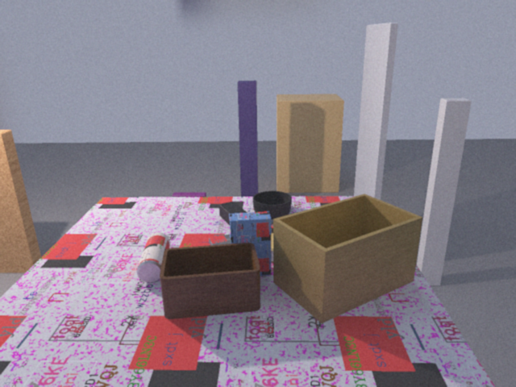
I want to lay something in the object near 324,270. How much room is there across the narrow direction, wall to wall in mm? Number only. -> 135
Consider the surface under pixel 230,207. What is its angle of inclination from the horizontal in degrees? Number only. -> 1
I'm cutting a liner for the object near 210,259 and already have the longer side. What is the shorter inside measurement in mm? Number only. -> 97
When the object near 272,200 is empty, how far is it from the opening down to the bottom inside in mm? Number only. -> 41
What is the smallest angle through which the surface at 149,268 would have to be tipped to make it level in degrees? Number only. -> 90
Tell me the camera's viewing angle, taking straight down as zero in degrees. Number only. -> 69
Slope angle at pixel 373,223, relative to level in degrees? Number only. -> 90
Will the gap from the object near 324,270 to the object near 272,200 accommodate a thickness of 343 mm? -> no
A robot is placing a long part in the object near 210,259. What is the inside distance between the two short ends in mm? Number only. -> 163
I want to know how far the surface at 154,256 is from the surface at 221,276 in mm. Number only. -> 194
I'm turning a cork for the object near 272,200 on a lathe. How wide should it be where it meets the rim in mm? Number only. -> 104
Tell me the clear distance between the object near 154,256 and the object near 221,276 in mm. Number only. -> 20
